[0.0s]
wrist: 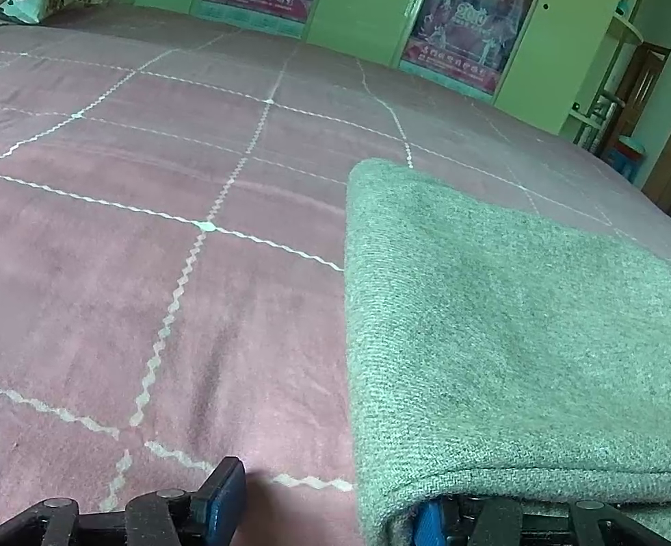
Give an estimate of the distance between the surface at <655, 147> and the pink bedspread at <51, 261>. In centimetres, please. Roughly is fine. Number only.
521
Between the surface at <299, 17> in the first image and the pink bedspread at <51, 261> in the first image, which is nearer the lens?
pink bedspread at <51, 261> in the first image
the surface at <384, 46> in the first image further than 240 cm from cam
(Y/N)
N
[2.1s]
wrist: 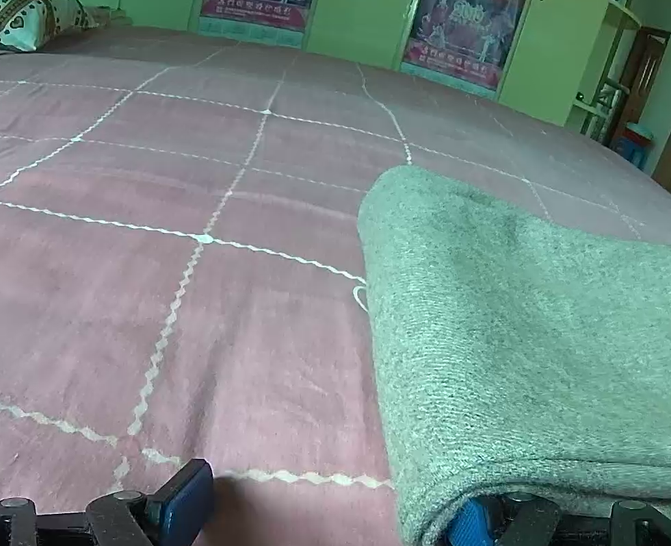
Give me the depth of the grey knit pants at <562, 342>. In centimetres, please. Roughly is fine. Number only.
19
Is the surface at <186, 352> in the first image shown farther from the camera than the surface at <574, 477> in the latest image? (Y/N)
Y
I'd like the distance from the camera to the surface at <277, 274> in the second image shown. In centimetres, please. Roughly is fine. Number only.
26
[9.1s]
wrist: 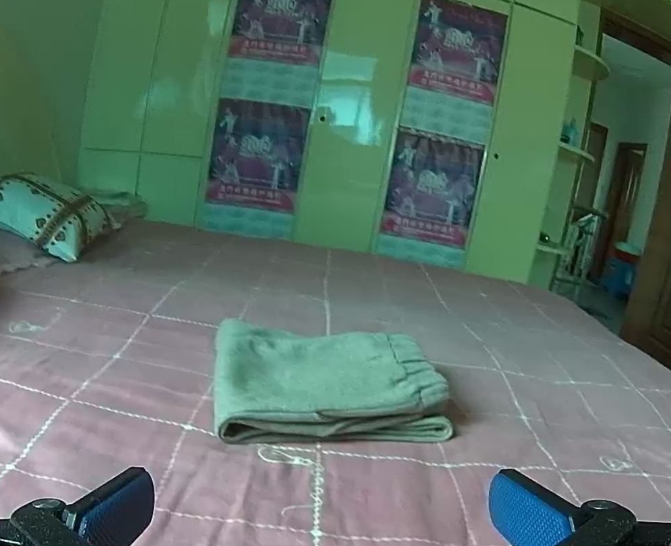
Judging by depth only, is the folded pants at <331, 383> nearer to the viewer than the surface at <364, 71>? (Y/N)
Y
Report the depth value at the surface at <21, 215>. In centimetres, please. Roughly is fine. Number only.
104
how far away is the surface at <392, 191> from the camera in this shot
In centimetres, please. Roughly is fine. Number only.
220
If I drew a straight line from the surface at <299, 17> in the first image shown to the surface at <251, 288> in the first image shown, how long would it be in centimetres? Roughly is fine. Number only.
177
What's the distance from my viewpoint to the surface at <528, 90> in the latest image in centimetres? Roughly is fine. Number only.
211
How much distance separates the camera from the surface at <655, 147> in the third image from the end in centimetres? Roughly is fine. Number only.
414
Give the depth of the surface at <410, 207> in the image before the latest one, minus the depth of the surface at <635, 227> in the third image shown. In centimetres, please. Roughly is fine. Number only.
-472
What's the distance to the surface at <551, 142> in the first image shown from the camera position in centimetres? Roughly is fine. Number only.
118
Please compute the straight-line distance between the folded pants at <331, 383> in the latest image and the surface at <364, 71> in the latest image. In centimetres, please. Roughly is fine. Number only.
179
